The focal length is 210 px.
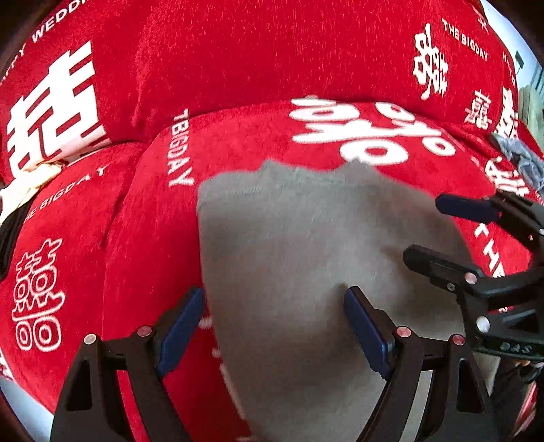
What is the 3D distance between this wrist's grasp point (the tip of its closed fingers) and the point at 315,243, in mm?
42

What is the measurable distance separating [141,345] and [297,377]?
3.48 inches

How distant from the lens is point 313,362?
0.106 m

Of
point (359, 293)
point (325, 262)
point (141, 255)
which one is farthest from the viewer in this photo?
point (141, 255)

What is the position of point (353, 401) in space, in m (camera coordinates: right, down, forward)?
(0.051, 0.106, 0.091)

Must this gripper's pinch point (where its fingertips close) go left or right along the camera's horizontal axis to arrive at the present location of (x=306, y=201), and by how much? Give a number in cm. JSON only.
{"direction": "right", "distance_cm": 2.8}

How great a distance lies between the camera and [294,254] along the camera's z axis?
14.0 centimetres

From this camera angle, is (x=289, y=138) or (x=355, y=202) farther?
(x=289, y=138)

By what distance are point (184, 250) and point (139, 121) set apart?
0.313 m

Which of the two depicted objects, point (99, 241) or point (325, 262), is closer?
point (325, 262)

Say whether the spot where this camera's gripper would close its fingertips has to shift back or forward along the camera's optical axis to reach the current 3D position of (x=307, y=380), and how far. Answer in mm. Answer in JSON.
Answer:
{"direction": "back", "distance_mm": 30}

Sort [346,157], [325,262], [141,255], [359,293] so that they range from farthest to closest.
[346,157]
[141,255]
[325,262]
[359,293]

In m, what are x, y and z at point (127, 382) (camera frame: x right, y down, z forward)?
(-0.137, 0.143, 0.123)

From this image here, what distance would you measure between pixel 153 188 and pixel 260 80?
0.257m

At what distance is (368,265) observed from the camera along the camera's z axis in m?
0.134

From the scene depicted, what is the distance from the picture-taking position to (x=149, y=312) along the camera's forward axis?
0.503 ft

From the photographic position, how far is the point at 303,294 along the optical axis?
0.415 feet

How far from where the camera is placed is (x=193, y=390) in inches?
4.85

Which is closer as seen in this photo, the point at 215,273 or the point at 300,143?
the point at 215,273

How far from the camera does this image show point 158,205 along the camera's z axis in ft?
0.714

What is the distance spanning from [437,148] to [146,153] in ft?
1.807

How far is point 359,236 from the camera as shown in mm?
146

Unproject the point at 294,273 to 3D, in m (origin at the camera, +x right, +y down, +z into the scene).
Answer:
(0.015, 0.027, 0.133)

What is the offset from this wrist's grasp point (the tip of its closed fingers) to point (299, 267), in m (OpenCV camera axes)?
(0.018, -0.011, 0.005)

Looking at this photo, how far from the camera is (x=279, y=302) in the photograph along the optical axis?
125 millimetres

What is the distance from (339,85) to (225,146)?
265 mm

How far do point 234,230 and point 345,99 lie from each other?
0.384 meters
